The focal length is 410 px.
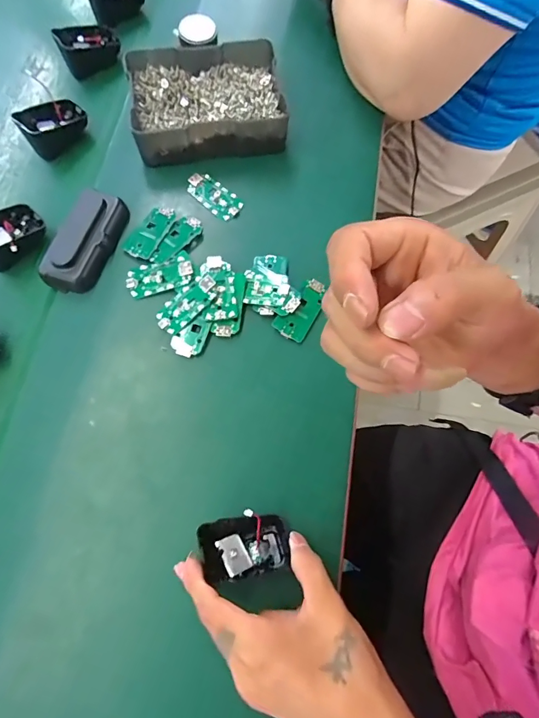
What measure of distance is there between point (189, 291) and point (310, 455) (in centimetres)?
19.1

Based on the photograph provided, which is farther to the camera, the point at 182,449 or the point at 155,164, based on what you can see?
the point at 155,164

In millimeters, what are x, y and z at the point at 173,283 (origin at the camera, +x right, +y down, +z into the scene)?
(-93, -73, 392)

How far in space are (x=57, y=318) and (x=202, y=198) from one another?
19.0 centimetres

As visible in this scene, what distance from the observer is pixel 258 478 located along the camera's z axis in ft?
1.214

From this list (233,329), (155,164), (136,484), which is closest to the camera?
(136,484)

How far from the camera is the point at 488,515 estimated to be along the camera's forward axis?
1.459 ft

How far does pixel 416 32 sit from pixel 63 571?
22.88 inches

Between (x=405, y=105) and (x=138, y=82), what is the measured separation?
0.960 feet

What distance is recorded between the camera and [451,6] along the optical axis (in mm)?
370

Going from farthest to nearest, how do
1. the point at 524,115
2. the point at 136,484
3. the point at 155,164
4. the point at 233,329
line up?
the point at 524,115 > the point at 155,164 > the point at 233,329 > the point at 136,484

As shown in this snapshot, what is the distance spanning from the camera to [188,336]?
0.376m

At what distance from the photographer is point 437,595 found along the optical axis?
1.415ft

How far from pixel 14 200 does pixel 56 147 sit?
0.079 m

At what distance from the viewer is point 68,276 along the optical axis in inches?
15.00

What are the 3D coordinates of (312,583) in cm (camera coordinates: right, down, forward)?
(2.9, 15.4, 27.8)

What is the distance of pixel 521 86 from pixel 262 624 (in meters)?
0.647

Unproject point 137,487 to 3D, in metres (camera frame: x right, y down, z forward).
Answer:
(-0.111, 0.109, 0.342)

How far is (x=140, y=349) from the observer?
373 millimetres

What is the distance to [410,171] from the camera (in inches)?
24.76

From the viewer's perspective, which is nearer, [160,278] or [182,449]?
[182,449]

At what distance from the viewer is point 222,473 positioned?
0.362 meters

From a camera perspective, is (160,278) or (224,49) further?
(224,49)
